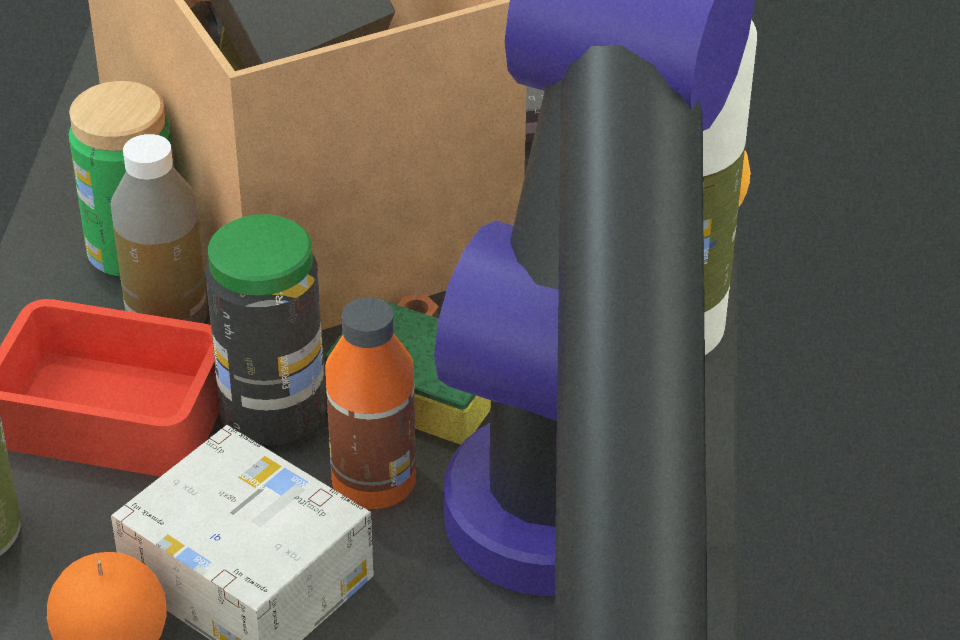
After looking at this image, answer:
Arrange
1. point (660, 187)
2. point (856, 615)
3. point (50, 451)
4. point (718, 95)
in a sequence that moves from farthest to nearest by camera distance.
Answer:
point (856, 615), point (50, 451), point (718, 95), point (660, 187)

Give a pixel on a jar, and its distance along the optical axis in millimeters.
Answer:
(266, 328), 1270 millimeters

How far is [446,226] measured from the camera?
1.420 metres

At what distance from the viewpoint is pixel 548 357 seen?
1.146 meters

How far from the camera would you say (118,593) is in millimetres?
1174

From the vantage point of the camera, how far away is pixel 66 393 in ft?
4.506

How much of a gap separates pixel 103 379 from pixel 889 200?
1567 mm

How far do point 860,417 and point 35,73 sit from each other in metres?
1.244

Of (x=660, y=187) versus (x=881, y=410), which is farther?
(x=881, y=410)

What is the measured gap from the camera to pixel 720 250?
1.354 meters

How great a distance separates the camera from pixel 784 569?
7.418 feet

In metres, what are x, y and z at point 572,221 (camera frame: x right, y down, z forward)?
(0.048, -0.051, 1.096)

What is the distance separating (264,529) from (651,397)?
0.905 ft

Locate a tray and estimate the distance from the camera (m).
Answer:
[107, 386], 1.379 m

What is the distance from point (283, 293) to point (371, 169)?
0.439ft

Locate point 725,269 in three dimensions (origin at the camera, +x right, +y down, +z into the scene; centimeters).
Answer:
(15.8, -3.3, 137.3)

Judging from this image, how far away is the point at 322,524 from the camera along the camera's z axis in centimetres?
121.6

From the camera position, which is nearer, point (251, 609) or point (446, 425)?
point (251, 609)

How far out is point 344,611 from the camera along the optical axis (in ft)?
4.074
